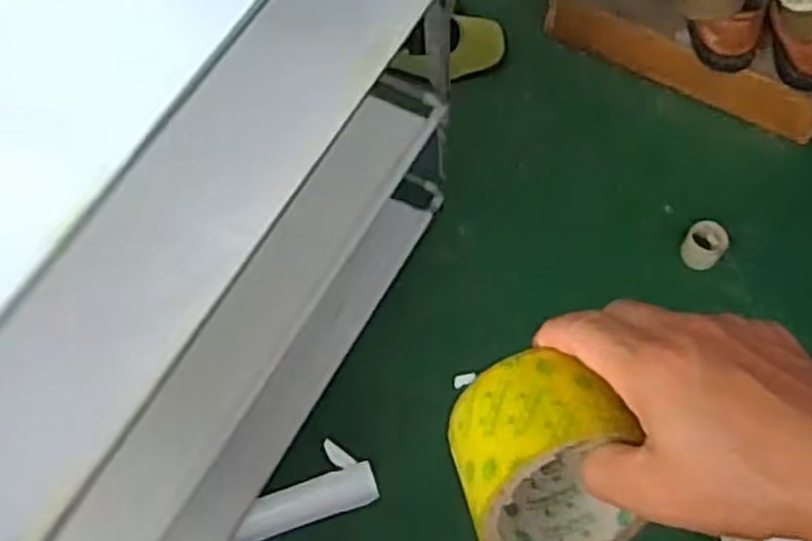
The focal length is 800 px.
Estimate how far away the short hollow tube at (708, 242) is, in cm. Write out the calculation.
Endpoints: (704, 219), (704, 271)
Actual size ≈ 6.2 cm
Size in the image = 271 - 219 = 52 px
Distance from the camera = focal length * actual size / size in the image = 800 * 6.2 / 52 = 95.4 cm
